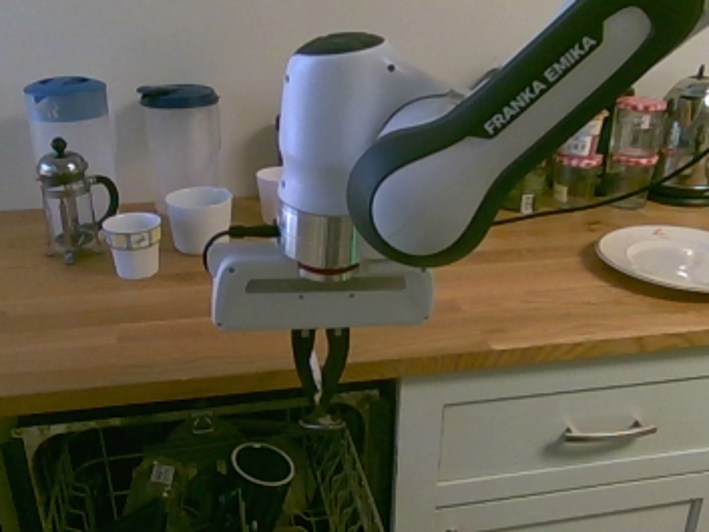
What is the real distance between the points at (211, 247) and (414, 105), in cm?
21.1
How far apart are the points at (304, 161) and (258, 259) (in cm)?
10.3
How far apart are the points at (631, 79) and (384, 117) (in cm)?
19.2
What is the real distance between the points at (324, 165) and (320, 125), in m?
0.03
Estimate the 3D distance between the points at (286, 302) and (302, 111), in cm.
17.8
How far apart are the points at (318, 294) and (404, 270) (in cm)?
7.9
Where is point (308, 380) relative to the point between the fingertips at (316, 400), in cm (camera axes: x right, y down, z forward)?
-0.7, -2.3, -2.8
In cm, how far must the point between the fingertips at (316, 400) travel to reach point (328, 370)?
4.6
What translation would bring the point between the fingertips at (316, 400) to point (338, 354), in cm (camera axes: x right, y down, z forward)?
2.1, -4.9, -3.9
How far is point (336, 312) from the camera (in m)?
0.72
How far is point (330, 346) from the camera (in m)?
0.75
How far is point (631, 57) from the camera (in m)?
0.48
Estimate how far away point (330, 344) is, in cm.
74.9
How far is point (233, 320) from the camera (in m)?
0.71
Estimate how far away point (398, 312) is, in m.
0.73
